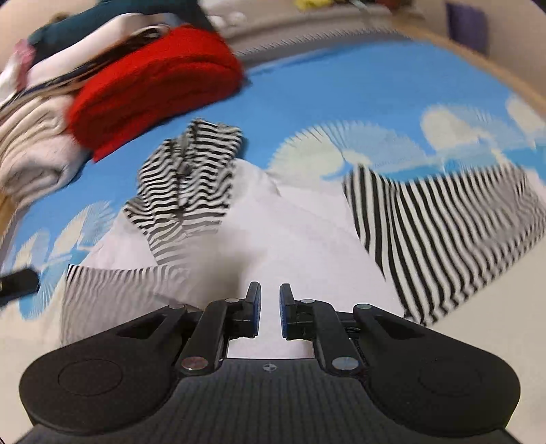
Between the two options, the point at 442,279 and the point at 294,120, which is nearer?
the point at 442,279

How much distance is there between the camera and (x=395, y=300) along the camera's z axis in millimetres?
242

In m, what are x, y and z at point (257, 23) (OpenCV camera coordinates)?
(-0.060, -0.898, 0.840)

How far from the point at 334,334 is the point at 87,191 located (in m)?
0.771

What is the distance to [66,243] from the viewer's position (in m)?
0.476

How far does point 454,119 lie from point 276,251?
453mm

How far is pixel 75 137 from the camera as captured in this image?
603 mm

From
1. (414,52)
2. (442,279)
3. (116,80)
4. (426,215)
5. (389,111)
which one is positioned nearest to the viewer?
(442,279)

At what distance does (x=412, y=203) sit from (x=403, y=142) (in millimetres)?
144

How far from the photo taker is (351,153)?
1.291 feet

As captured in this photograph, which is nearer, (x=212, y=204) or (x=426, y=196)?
(x=426, y=196)

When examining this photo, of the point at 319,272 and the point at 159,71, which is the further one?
the point at 159,71

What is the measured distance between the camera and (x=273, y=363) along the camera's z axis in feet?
0.192

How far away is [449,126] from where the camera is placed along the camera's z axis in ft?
1.233

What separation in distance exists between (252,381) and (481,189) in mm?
400

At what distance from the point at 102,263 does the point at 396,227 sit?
0.472m

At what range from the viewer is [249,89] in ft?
2.165

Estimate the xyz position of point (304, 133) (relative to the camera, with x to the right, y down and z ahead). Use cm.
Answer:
(6.4, -18.2, 45.8)

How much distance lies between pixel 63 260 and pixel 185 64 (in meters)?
0.572

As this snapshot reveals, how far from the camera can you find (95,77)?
54.4cm

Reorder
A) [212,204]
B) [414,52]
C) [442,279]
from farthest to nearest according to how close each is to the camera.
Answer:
[414,52] > [212,204] > [442,279]

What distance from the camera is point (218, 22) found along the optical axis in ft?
2.737

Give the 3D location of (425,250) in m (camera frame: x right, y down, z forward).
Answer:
(0.184, 0.025, 0.264)
